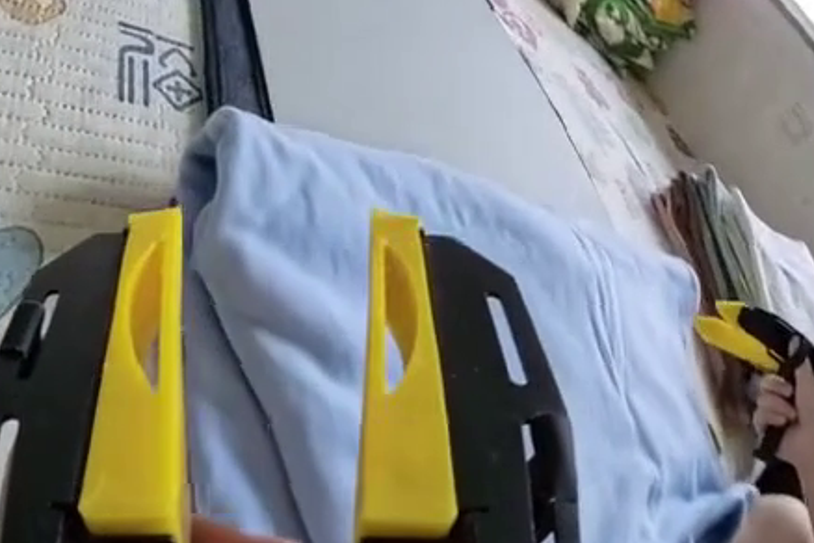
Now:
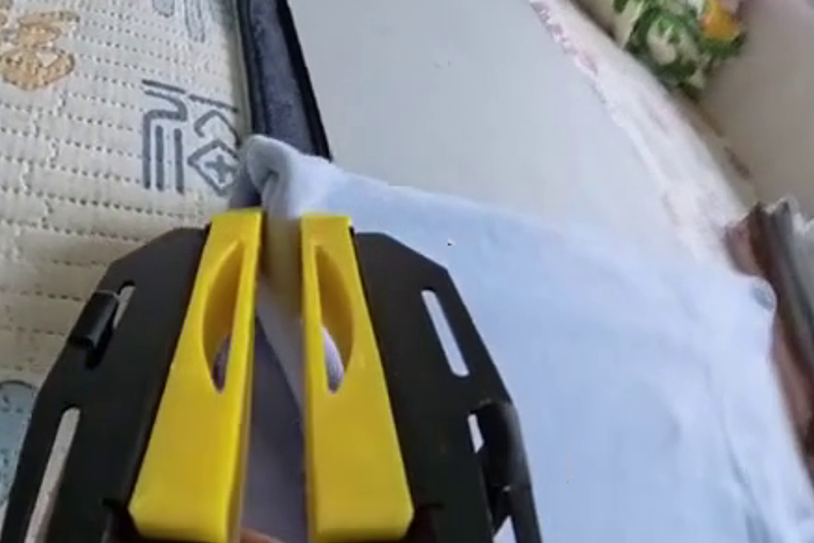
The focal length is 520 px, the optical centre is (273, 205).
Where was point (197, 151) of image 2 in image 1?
[161, 77]
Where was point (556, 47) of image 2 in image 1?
[496, 20]
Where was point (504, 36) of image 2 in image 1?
[440, 4]
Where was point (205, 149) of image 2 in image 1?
[167, 76]
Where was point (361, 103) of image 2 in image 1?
[296, 48]
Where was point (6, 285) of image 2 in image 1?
[15, 161]
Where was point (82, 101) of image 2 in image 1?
[72, 35]
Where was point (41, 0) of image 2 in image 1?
out of view
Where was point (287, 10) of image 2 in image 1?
out of view
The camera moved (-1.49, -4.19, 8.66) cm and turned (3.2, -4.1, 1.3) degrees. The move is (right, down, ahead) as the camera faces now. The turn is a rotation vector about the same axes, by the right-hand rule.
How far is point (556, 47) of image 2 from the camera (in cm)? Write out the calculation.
Match in image 1: (496, 20)
Lens distortion: too large to triangulate
Depth ≈ 77.6 cm
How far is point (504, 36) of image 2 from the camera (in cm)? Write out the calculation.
Match in image 1: (440, 4)
Lens distortion: too large to triangulate
Depth ≈ 66.6 cm
